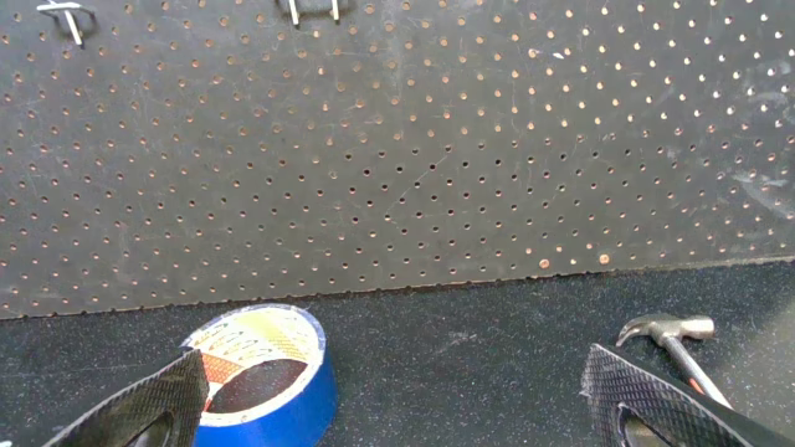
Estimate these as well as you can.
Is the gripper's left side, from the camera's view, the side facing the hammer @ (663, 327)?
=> No
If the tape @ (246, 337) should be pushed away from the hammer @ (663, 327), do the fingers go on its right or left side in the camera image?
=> Right
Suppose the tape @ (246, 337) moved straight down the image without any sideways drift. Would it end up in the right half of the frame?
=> No
